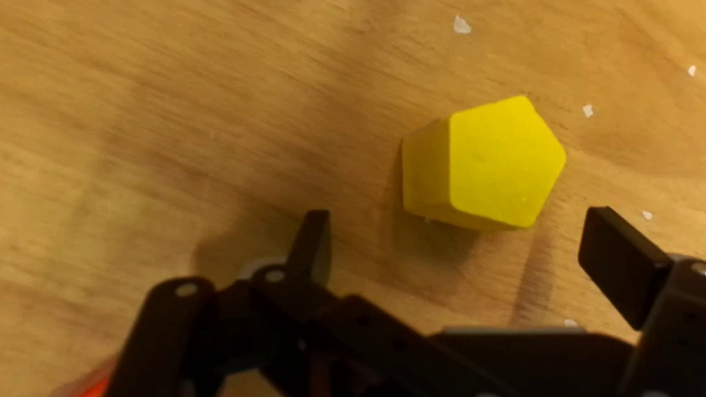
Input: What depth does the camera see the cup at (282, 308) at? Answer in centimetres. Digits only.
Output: not in this picture
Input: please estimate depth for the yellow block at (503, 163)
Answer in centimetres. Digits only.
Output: 13.7
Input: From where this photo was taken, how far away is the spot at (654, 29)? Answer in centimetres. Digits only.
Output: 20.6
